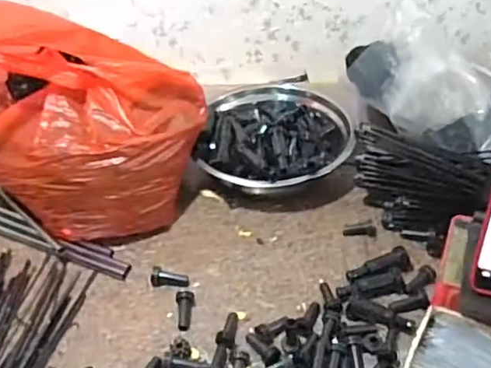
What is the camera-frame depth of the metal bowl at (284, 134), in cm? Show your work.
Edges: (197, 142), (355, 142)
True size across the line of sight ≈ 19.3 cm
Size in the image = 355 - 197 = 158 px
Focal length ≈ 570 px
Distance = focal length · true size / size in the image = 570 · 19.3 / 158 = 69.6 cm
